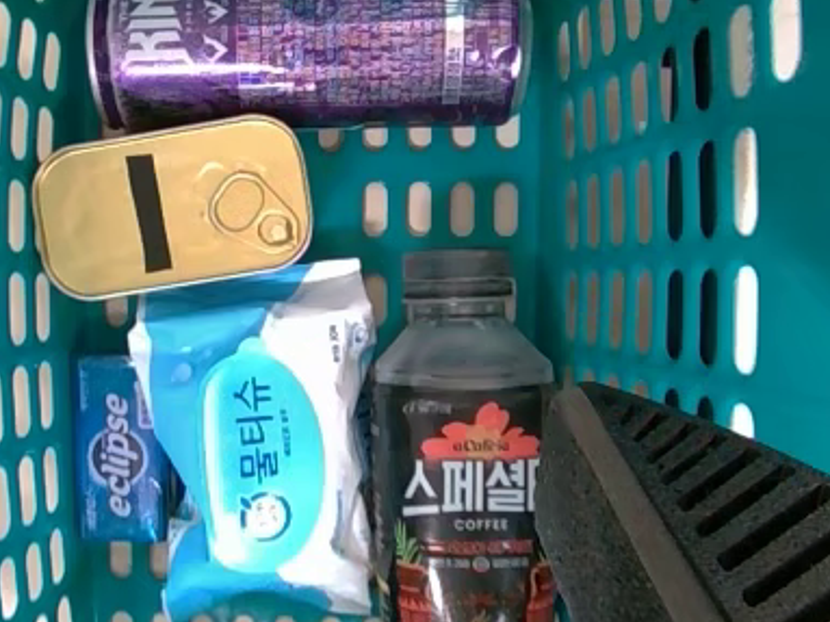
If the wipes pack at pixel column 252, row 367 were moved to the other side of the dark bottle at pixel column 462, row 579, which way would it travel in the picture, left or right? right
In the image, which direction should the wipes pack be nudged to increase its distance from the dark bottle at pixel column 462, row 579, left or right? left
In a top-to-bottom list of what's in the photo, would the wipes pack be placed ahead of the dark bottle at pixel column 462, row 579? yes
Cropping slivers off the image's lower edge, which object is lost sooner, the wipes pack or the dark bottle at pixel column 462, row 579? the dark bottle
